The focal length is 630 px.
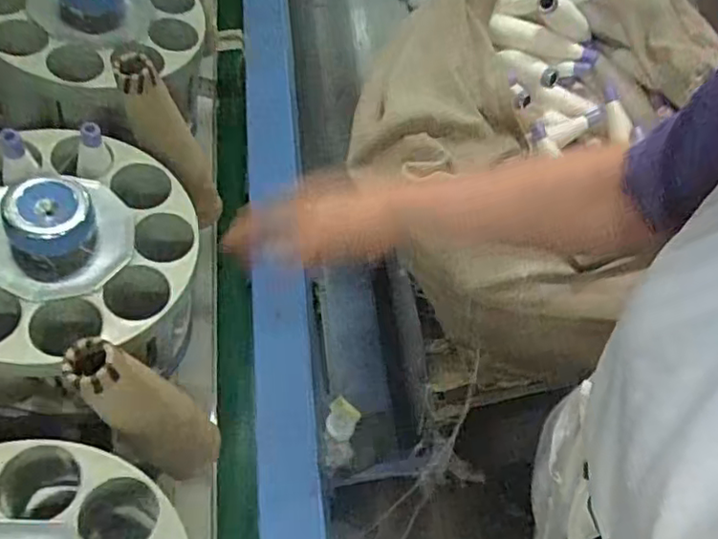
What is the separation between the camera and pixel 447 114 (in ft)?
2.305

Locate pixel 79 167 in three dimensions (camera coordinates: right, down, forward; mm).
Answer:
(-282, -104, 657)

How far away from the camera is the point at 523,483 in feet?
3.795

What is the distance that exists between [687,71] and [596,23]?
0.134 meters

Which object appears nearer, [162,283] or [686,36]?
[162,283]

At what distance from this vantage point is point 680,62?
733 mm

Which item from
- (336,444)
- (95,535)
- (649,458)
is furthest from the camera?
(336,444)

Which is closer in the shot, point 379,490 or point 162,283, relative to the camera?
point 162,283

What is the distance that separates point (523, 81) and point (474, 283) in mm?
296

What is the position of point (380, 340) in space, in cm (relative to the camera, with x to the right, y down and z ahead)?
(3.8, 12.6, 111.1)

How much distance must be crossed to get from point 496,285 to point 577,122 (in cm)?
29.4

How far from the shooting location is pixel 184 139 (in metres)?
0.753

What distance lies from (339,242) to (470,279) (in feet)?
0.601

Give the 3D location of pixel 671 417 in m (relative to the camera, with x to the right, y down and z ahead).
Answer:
(0.133, 0.063, 0.259)

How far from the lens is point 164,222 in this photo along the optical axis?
0.643 m

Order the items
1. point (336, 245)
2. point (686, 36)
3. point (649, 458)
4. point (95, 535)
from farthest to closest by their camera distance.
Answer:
point (686, 36) → point (95, 535) → point (336, 245) → point (649, 458)

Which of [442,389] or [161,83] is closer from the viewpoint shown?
[161,83]

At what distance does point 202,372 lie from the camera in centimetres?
105.6

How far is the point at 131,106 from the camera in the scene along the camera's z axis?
0.689m

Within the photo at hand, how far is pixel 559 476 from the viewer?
1.599 ft

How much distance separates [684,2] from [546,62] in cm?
18.0

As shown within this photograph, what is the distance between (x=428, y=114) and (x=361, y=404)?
62.0 cm

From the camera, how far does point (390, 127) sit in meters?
0.687
